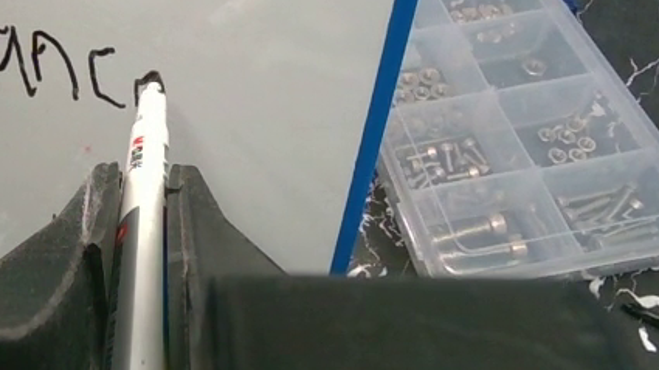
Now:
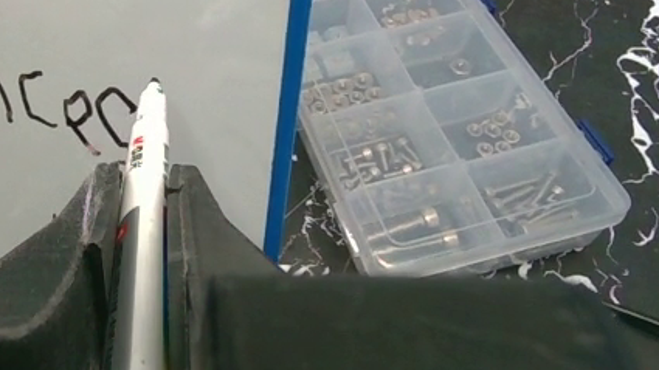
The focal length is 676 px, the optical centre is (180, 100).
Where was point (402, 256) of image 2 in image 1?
[468, 263]
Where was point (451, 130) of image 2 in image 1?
[524, 134]
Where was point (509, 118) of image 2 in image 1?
[584, 125]
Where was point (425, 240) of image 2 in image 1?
[493, 248]
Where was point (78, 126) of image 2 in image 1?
hidden
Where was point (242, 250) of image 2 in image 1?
on the gripper
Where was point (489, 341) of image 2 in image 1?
on the gripper
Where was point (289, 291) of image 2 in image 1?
on the gripper
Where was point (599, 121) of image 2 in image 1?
out of view
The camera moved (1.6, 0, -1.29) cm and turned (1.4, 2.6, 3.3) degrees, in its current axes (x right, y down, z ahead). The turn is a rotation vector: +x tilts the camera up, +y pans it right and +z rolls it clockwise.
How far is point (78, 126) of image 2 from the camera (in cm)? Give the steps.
In image 1: hidden, so can't triangulate
Estimated depth ≈ 24.5 cm
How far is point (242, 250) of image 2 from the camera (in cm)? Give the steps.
In image 1: it moves with the camera, so can't triangulate
Estimated depth ≈ 9.4 cm
